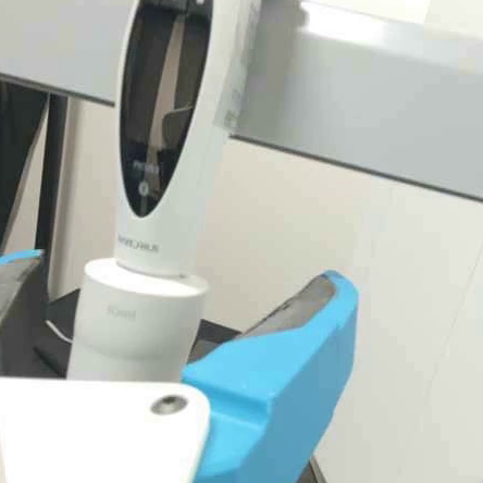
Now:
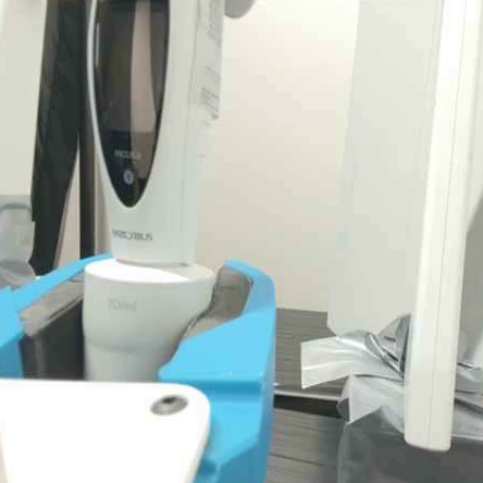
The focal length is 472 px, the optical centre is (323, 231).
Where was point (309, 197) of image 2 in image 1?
[307, 204]
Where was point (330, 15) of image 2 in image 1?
[364, 3]
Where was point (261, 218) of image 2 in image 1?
[251, 217]
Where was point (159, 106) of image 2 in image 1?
moved
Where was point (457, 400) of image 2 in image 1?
out of view
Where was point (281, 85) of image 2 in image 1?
hidden
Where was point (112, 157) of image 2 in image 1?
on the gripper
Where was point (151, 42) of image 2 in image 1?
moved
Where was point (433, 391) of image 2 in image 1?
out of view
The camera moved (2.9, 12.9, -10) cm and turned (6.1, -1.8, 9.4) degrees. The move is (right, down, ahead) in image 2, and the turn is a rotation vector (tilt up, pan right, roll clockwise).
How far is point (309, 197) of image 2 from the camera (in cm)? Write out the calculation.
Match in image 1: (307, 204)
Lens distortion: small
Corrected for the turn = (307, 204) rotated by (-6.1, 1.8, -9.4) degrees = (322, 256)
Shift in y = 256 - 197 = 59 px
Pixels from centre = 256 - 231 = 25 px
Depth = (focal length × move down - pixels from centre × move ahead) / shift = (472 × 12.9 - 25 × (-10)) / 59 = (6088.8 - (-250)) / 59 = 6338.8 / 59 = 107.4 cm
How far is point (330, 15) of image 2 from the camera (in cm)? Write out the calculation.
Match in image 1: (364, 3)
Lens distortion: small
Corrected for the turn = (364, 3) rotated by (-6.1, 1.8, -9.4) degrees = (345, 57)
Shift in y = 57 - 15 = 42 px
Pixels from centre = 57 - 231 = -174 px
Depth = (focal length × move down - pixels from centre × move ahead) / shift = (472 × 12.9 - (-174) × (-10)) / 42 = (6088.8 - 1740) / 42 = 4348.8 / 42 = 103.5 cm
